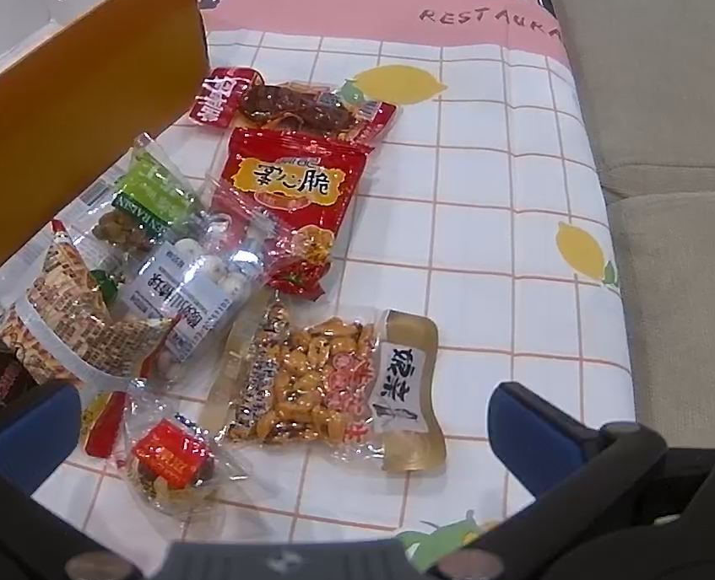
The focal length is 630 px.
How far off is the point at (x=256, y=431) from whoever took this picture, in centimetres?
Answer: About 29.1 centimetres
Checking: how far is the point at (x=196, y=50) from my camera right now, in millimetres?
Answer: About 401 millimetres
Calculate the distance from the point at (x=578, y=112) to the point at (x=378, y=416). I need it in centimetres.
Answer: About 28.6 centimetres
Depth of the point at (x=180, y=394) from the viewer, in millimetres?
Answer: About 300 millimetres
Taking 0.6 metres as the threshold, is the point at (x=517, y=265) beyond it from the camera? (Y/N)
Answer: N
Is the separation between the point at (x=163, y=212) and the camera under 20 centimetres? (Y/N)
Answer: N
